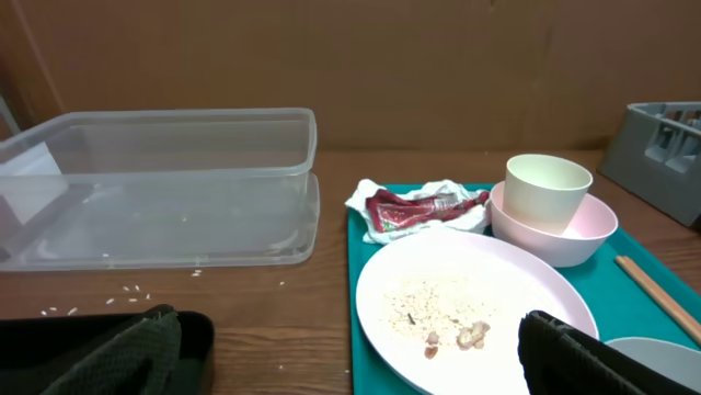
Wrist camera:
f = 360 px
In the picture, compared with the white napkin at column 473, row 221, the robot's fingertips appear lower.
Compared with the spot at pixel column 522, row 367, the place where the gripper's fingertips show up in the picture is higher.
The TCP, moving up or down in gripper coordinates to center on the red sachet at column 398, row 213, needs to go 11 cm down.
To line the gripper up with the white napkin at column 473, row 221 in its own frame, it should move 13 cm right and 12 cm down.
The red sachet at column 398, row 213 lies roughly 29 cm from the fingertips.
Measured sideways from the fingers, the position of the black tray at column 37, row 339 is 23 cm left.
